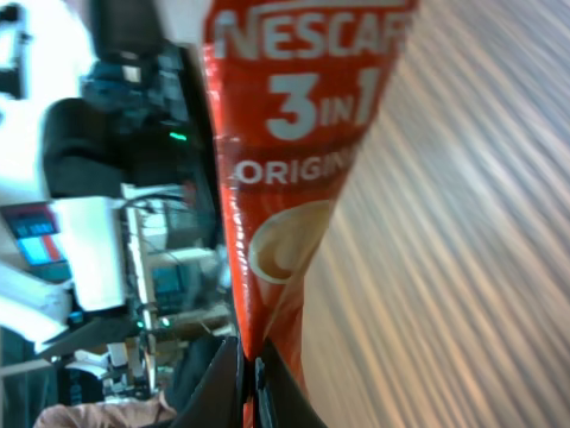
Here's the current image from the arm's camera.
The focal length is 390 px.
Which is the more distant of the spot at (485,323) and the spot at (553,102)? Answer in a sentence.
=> It would be the spot at (485,323).
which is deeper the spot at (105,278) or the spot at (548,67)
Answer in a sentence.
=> It's the spot at (105,278).
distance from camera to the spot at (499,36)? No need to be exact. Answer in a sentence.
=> I'd estimate 113 mm.
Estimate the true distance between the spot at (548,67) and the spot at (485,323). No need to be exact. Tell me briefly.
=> About 77 mm apart.
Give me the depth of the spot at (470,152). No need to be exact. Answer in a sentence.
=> It's roughly 126 mm from the lens.
